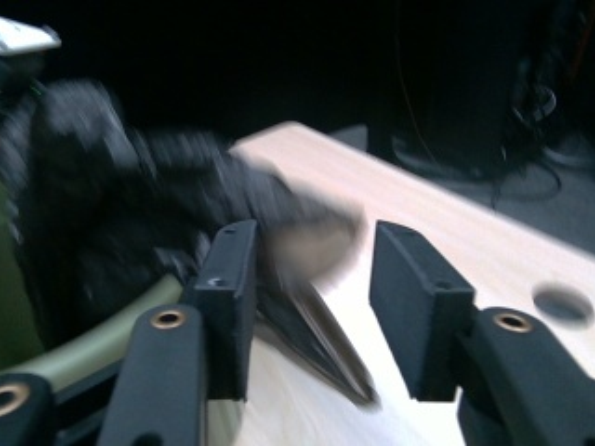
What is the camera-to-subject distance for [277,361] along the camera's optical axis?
1.204 ft

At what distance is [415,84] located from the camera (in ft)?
5.251

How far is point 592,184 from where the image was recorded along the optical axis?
1.672m

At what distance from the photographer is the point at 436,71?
60.68 inches

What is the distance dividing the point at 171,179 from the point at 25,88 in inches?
10.78

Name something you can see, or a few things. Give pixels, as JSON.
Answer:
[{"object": "bag", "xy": [95, 205]}]

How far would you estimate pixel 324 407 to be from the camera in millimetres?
331

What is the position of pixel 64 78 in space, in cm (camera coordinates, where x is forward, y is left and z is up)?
(97.5, 58.5, 36.2)

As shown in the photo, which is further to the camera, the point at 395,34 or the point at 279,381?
the point at 395,34

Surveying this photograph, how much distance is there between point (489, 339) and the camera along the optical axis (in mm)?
65

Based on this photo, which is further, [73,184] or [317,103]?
[317,103]

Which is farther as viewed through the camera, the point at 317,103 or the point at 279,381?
the point at 317,103

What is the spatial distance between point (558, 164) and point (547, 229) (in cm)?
48.6

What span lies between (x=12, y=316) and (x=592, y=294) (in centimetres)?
51.4

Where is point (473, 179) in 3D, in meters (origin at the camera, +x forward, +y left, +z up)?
(1.734, -0.734, 0.183)

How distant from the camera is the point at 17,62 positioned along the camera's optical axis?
1.108 ft

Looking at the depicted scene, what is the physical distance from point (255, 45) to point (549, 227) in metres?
1.209

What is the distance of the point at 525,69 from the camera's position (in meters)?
1.543
